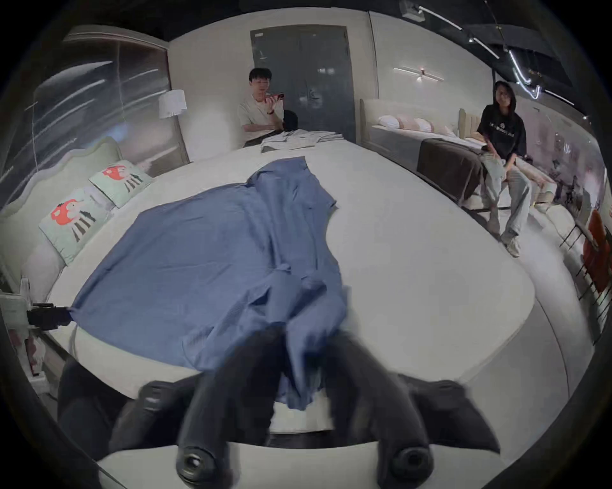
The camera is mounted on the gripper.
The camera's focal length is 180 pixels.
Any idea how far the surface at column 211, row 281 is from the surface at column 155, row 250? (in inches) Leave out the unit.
7.7
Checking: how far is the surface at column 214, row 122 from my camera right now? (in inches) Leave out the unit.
83.3
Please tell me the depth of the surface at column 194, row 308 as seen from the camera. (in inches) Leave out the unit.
7.4
